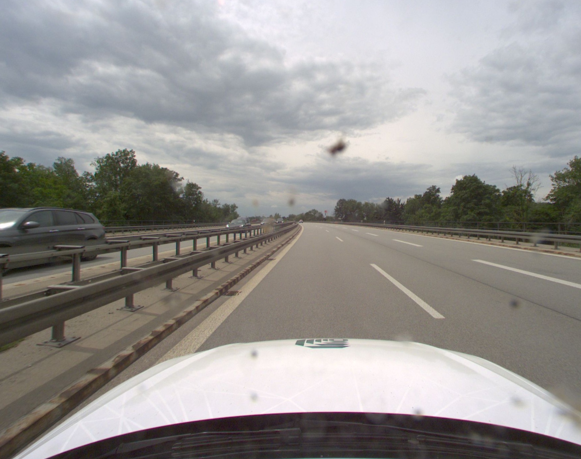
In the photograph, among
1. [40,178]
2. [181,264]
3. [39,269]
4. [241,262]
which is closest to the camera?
[181,264]

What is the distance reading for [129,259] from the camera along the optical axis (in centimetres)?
884

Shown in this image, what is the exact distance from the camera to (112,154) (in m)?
66.1

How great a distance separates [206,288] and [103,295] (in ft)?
9.14

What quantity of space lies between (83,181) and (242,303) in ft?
240

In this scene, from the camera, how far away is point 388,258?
11681 mm

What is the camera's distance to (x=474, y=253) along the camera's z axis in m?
12.2

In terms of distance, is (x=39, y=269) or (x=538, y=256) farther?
(x=538, y=256)

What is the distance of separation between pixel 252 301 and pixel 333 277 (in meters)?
2.83

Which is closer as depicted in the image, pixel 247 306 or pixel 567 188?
pixel 247 306

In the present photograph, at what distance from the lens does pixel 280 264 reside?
11020 millimetres

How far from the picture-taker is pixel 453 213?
48608 mm

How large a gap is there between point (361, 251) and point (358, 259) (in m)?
3.21

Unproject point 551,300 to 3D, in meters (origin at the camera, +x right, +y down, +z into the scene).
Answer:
(4.54, 1.22, 5.27)

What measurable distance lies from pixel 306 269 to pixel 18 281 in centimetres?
628

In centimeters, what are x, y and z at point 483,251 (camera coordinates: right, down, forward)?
(816, 92, 1296)

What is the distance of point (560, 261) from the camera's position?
9527 millimetres

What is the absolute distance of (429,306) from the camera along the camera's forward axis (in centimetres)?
521

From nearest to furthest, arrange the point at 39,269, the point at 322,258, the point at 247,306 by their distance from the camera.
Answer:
1. the point at 247,306
2. the point at 39,269
3. the point at 322,258

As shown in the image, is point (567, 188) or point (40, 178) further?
point (567, 188)

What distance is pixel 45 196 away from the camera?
36608mm

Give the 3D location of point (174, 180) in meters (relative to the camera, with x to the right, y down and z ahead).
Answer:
(-25.99, -10.92, 75.03)

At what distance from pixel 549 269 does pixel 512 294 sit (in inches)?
152
